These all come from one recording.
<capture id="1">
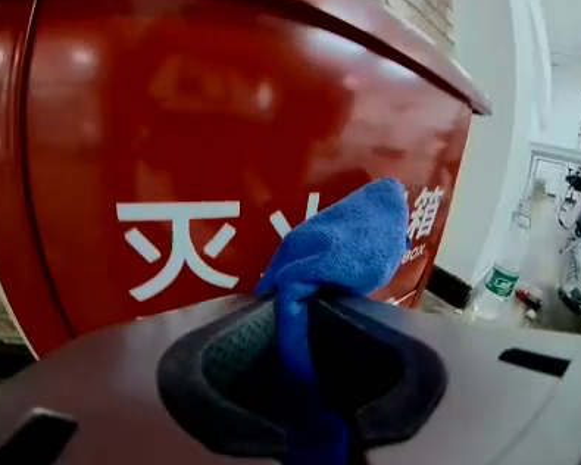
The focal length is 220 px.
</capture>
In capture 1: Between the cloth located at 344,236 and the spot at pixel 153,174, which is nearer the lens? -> The spot at pixel 153,174, by the look of it.
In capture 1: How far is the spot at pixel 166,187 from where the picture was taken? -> Roughly 2.9 in.
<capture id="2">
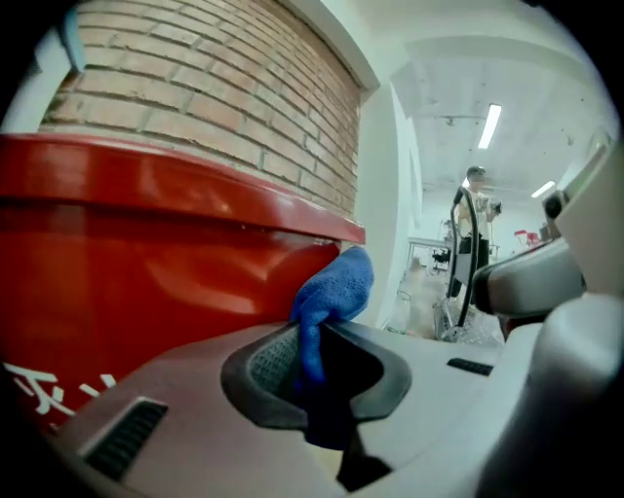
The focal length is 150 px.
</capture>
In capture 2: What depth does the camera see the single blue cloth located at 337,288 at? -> About 3.8 in.
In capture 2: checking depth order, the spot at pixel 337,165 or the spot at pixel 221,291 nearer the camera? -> the spot at pixel 221,291
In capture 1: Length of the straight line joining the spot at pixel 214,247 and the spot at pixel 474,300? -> 34.4 in or so.
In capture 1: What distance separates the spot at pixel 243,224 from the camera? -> About 3.7 in.
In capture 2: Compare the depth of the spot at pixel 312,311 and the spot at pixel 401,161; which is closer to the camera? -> The spot at pixel 312,311 is nearer the lens.
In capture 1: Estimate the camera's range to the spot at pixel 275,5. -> Depth: 2.2 in.
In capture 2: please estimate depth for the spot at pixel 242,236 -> It's roughly 3.5 in from the lens.
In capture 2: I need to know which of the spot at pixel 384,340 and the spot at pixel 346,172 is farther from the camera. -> It would be the spot at pixel 346,172.
